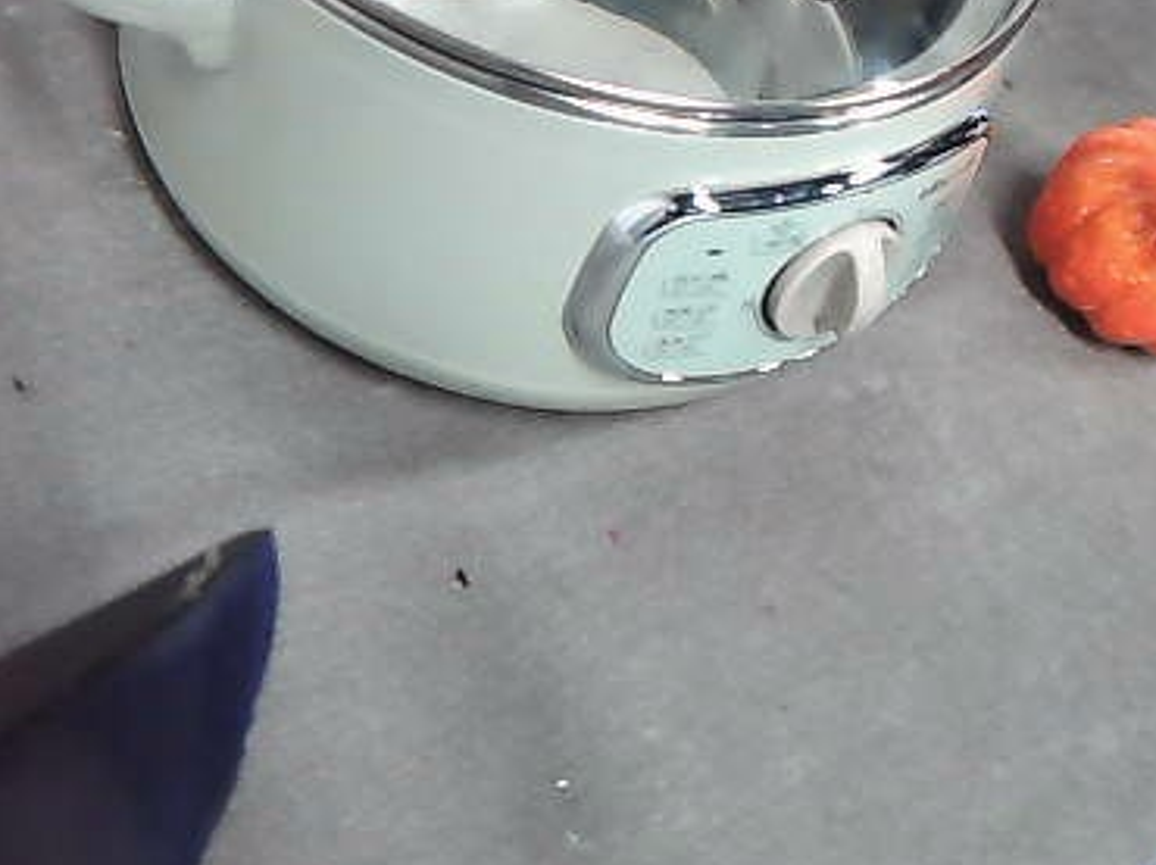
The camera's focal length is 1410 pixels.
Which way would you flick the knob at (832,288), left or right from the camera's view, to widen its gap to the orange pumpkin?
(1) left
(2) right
(1)
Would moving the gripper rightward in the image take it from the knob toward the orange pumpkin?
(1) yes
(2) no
(1)
